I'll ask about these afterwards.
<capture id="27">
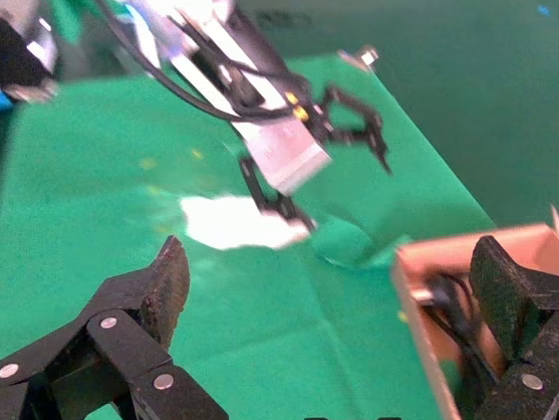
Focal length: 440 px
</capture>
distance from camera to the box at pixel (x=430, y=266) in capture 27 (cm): 47.3
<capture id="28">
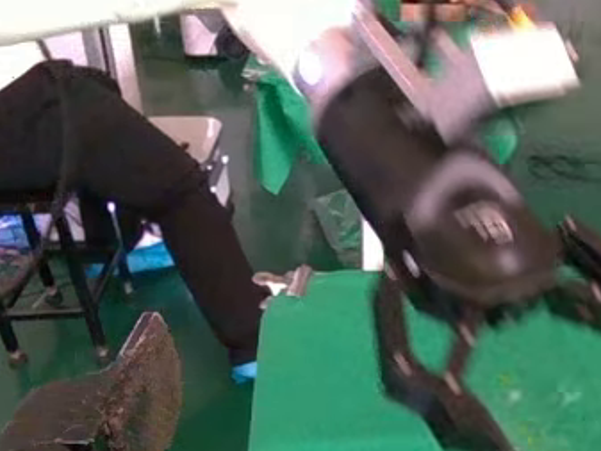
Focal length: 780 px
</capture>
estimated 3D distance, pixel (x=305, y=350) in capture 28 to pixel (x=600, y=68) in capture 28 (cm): 292.7
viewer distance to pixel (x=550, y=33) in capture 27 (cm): 229.8
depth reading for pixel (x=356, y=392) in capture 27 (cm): 39.9
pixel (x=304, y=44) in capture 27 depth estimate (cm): 221.3
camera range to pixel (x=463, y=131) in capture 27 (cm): 174.6
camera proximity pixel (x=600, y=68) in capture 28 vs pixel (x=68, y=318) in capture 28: pixel (x=68, y=318) in capture 28
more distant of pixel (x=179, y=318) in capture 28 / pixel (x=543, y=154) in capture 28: pixel (x=543, y=154) in capture 28
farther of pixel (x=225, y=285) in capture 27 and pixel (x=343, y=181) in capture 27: pixel (x=343, y=181) in capture 27
